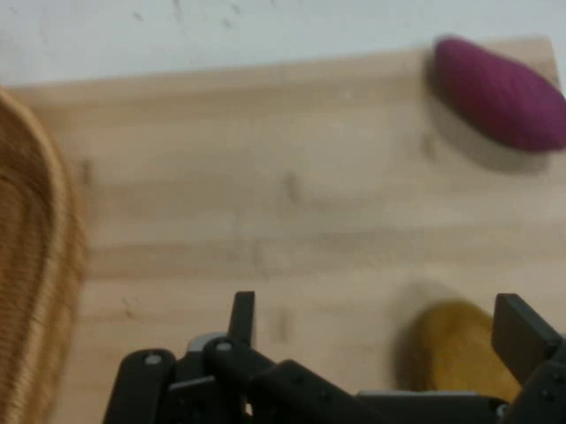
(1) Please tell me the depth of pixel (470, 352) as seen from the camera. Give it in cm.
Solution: Depth: 28.9 cm.
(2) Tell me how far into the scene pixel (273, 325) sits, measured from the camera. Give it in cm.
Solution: Approximately 34.9 cm.
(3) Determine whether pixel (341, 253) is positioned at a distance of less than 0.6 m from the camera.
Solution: Yes
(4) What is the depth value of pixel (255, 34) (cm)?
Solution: 42.0 cm, roughly.
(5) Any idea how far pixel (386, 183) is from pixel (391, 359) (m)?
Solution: I get 0.118 m.
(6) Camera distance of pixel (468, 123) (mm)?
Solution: That's 376 mm.
